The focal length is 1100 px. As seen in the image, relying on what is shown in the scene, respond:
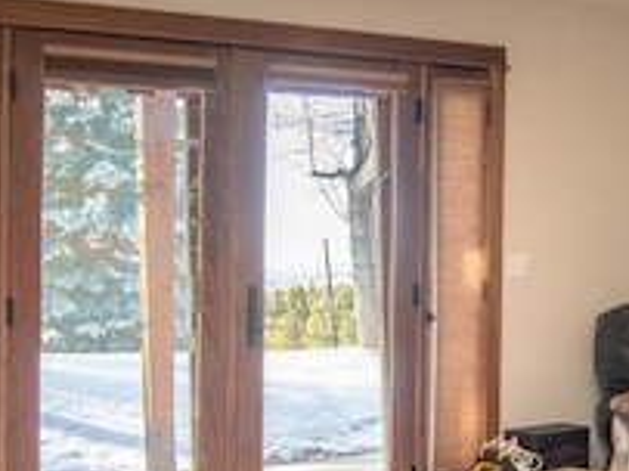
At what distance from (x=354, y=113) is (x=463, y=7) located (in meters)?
0.75

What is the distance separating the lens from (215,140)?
4.51 m

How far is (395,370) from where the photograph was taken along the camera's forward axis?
4872mm

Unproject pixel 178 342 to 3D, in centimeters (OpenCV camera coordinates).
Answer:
(-54, 43, 443)

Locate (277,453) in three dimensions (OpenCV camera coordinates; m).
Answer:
(-0.15, 0.93, 4.65)

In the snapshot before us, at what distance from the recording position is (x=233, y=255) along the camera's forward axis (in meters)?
4.50

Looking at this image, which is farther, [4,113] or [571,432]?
[571,432]

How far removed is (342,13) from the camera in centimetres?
482

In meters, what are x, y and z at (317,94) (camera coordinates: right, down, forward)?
(0.02, -0.59, 4.81)

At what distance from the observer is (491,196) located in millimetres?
5153

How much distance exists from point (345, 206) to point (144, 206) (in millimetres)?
920

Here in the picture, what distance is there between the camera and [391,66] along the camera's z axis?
4.92m

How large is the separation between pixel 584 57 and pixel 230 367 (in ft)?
7.96

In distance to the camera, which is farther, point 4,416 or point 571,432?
point 571,432

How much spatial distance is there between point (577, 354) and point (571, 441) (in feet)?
1.77

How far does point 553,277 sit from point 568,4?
4.37 feet

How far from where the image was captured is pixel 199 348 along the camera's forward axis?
4441 mm

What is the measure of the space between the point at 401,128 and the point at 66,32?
1495 mm

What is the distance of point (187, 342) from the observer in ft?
14.6

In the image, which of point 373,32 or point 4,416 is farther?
point 373,32

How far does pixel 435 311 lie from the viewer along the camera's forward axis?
197 inches
